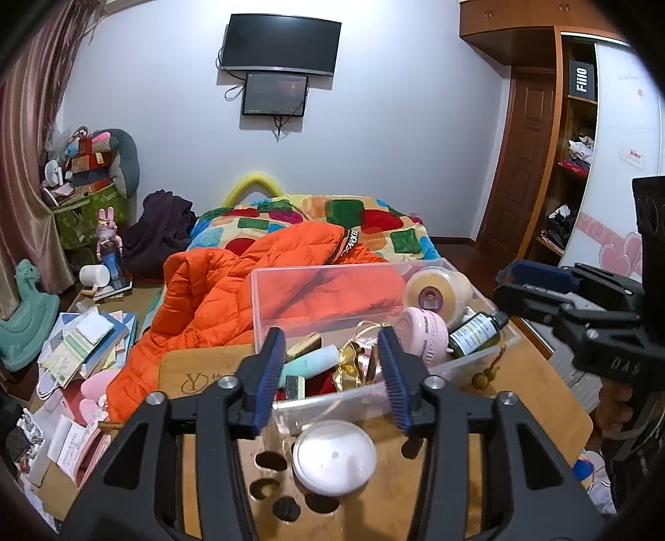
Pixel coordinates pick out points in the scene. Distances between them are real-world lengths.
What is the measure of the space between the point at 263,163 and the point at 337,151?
1.712 feet

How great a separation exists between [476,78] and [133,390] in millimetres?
2761

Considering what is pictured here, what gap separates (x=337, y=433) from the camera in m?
0.17

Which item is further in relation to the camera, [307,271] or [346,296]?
[346,296]

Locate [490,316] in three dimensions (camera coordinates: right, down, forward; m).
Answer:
(0.157, 0.048, 0.216)

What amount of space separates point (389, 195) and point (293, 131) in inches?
35.94

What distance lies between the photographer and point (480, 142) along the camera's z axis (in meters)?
1.89

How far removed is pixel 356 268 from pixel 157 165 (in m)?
1.73

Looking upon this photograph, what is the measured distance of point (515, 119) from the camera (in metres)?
1.58

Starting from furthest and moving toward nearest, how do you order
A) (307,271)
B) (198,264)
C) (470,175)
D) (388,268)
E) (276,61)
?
(470,175) > (276,61) > (198,264) > (388,268) > (307,271)

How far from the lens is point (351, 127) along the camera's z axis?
62.82 inches

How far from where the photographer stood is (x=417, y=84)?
149.6cm

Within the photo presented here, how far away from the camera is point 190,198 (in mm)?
1522

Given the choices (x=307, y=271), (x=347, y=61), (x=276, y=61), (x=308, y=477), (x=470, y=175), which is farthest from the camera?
(x=470, y=175)

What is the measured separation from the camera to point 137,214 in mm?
1419

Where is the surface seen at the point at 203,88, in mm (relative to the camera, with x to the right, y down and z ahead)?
(-822, -1144, 1166)

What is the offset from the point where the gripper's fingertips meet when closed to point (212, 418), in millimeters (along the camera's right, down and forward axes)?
(-34, 8, -73)

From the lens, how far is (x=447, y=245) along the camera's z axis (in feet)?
7.83

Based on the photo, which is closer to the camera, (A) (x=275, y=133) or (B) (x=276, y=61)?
(B) (x=276, y=61)

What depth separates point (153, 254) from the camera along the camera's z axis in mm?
709

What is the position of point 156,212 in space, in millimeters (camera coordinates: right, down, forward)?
(-646, -207, 754)

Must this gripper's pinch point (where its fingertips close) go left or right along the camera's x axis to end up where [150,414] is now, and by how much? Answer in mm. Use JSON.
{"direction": "left", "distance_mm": 55}

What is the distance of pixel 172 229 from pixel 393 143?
1.62 meters

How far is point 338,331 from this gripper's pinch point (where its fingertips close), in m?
0.18

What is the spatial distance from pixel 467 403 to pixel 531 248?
1698 millimetres

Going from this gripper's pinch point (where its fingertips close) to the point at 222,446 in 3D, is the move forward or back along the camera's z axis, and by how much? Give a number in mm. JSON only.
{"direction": "back", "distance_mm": 82}

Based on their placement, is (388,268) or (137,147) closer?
(388,268)
